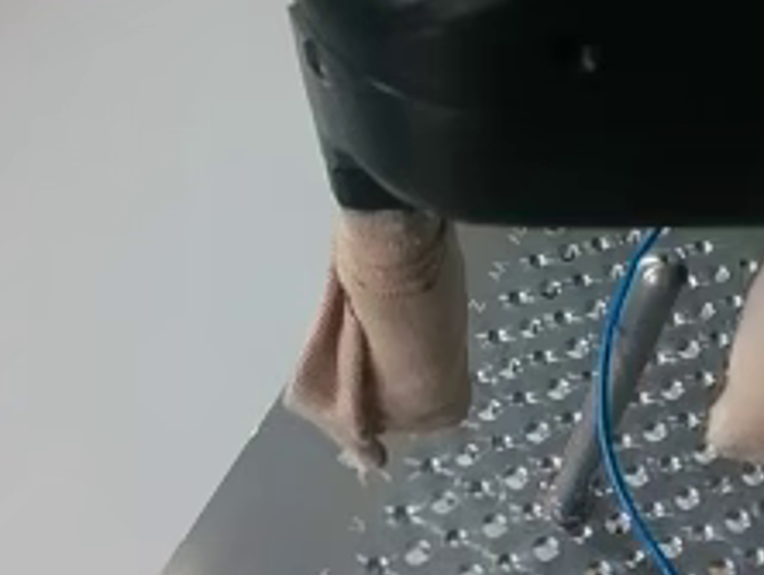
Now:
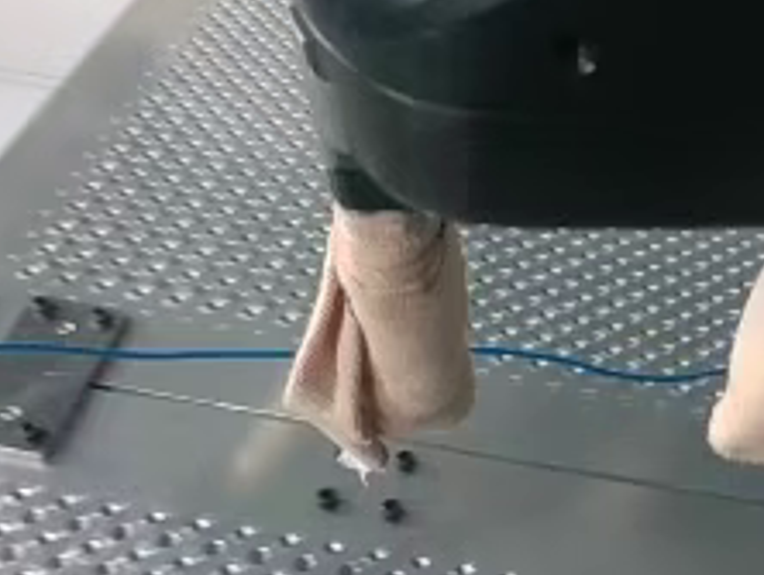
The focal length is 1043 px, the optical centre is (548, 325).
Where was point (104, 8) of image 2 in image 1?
out of view
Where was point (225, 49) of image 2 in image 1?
out of view
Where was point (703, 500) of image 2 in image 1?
out of view
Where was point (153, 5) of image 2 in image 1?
out of view
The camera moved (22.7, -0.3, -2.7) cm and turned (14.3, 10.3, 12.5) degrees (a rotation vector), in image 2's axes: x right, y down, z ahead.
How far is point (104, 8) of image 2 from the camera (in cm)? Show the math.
Same point in image 1: out of view, so can't triangulate
Depth by eye: about 168.3 cm
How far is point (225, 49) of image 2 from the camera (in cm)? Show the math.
Same point in image 1: out of view, so can't triangulate
Depth by eye: about 75.8 cm
